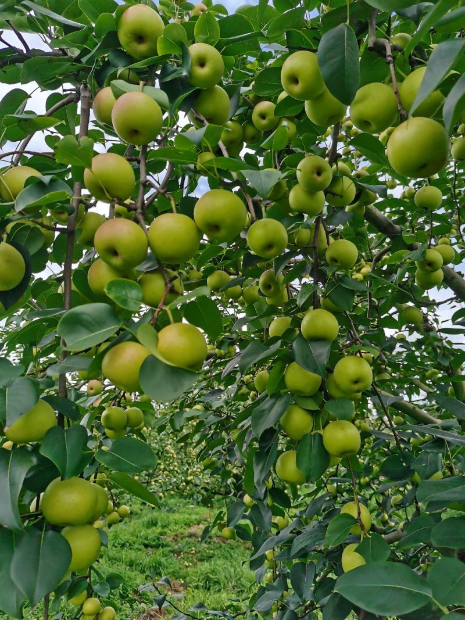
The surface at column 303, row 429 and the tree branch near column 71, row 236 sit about 502 mm from each other.
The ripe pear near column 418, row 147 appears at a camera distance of 756 mm.
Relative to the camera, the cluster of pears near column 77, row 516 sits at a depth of 773 mm.
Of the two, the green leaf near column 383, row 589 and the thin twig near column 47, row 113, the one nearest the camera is the green leaf.
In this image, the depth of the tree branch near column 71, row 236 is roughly 872 mm.
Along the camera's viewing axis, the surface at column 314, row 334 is 1054 mm out.
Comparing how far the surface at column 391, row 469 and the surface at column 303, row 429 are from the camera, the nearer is the surface at column 303, row 429.
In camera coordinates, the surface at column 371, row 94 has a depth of 832 mm.
